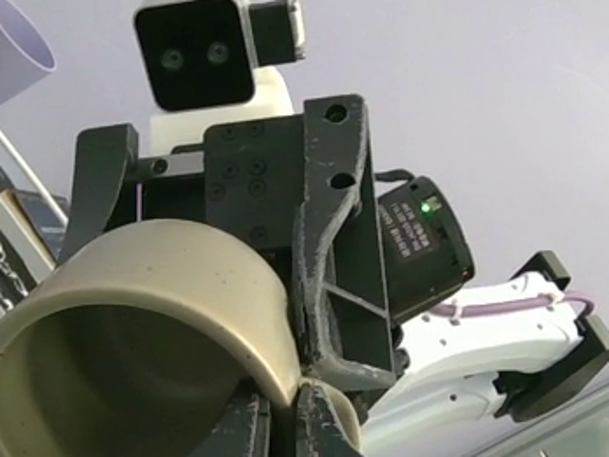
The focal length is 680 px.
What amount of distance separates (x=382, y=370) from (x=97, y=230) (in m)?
0.101

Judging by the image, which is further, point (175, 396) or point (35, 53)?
point (35, 53)

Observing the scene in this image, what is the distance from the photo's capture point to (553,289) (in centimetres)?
49.8

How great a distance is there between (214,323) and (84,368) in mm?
57

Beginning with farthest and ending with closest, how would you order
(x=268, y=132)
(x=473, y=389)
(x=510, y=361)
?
1. (x=473, y=389)
2. (x=510, y=361)
3. (x=268, y=132)

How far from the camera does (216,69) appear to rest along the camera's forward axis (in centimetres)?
26.7

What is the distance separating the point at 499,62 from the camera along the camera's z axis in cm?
76.5

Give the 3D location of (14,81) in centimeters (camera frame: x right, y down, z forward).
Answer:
(-27.2, -13.7, 65.5)

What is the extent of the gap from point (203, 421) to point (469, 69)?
66.9 cm

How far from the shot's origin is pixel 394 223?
1.015ft

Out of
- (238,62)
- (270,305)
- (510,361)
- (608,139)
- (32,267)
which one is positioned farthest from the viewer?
(608,139)

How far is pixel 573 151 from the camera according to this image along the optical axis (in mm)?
773

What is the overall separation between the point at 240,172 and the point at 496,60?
59.8cm

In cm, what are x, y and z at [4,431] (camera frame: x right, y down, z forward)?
(-6.2, 4.2, 13.6)

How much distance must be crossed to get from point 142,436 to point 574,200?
0.711m

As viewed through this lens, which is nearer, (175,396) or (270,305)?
(270,305)

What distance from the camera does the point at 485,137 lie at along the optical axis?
30.62 inches

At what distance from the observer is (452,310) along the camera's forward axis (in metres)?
0.440

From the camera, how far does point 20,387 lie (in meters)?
0.141

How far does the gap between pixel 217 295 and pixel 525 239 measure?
71.3cm

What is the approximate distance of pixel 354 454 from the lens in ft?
0.320

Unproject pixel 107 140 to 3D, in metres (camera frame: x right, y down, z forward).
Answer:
(-0.069, -0.030, 0.245)

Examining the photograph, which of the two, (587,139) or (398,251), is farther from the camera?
(587,139)
